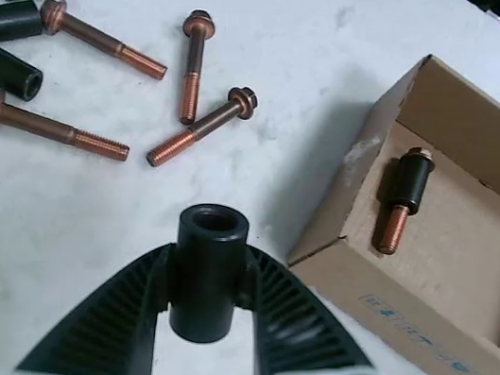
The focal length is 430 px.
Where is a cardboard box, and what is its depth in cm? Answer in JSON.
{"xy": [353, 171], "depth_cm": 21.6}
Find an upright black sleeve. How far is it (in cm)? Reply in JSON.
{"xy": [210, 251], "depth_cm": 11.4}
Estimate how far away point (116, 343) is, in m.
0.09
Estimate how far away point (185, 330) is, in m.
0.13
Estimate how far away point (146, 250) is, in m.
0.20
